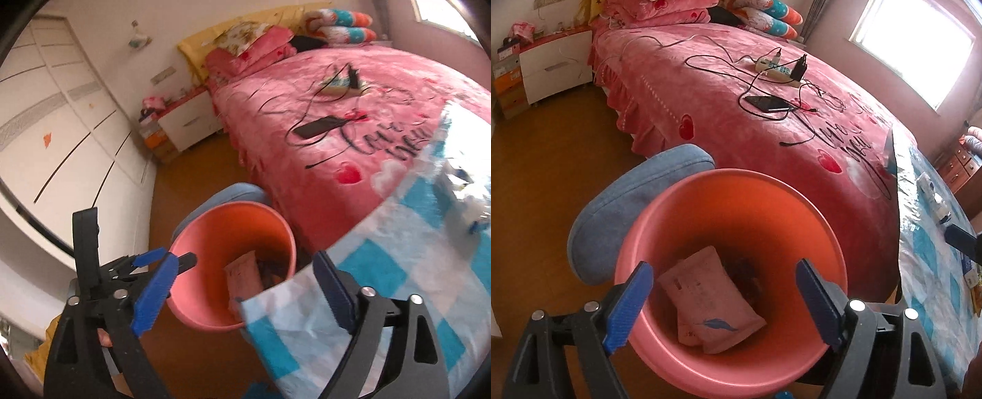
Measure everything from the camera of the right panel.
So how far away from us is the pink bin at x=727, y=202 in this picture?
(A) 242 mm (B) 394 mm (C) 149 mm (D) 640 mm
A
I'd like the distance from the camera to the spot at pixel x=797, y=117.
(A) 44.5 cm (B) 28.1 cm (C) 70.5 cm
A
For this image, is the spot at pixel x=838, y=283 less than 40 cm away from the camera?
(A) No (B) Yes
B
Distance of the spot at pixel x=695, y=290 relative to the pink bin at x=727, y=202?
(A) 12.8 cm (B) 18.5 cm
A
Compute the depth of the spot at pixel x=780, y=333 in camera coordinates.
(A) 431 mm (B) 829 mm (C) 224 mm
C
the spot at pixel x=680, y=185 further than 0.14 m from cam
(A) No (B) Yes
B
